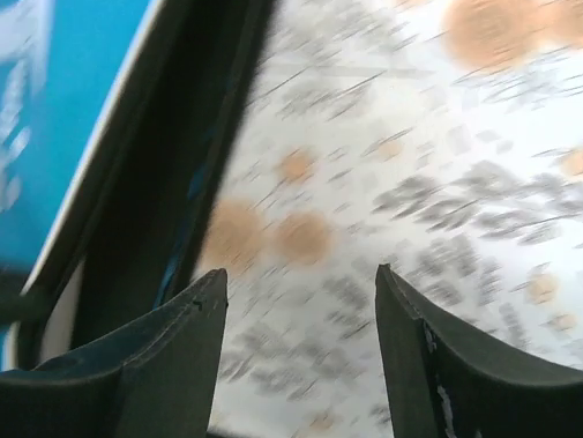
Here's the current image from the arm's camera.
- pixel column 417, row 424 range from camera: 3.7 inches
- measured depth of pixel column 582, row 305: 8.2 inches
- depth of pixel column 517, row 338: 8.5 inches
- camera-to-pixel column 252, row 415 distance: 9.8 inches
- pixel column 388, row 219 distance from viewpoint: 9.0 inches
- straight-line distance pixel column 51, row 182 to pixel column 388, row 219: 6.1 inches
